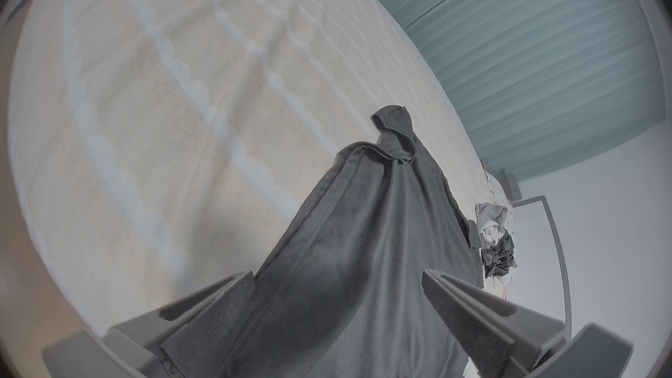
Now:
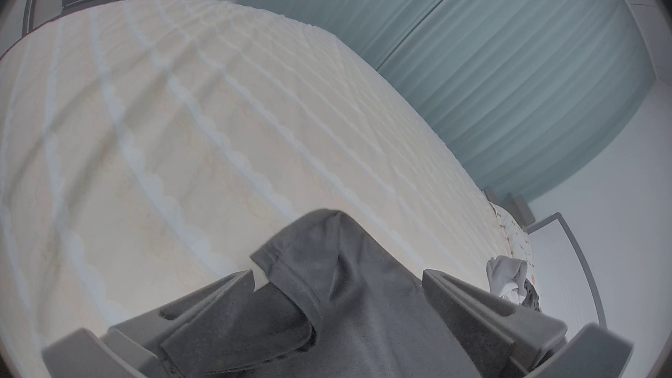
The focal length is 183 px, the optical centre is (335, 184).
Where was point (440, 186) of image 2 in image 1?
[448, 133]
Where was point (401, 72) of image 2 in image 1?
[427, 36]
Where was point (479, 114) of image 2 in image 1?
[490, 91]
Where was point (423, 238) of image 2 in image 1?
[438, 154]
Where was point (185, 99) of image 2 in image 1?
[315, 23]
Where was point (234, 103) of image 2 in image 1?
[339, 35]
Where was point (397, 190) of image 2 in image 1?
[424, 120]
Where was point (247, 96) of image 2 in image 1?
[343, 32]
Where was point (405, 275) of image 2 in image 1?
[432, 161]
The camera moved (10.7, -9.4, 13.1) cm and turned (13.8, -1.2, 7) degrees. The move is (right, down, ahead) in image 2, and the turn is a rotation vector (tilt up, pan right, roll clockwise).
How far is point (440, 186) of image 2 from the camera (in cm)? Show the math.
Same point in image 1: (448, 133)
Lens distortion: too large to triangulate
Depth ~ 48.4 cm
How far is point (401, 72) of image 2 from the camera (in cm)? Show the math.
Same point in image 1: (427, 36)
Lens distortion: too large to triangulate
Depth ~ 115.3 cm
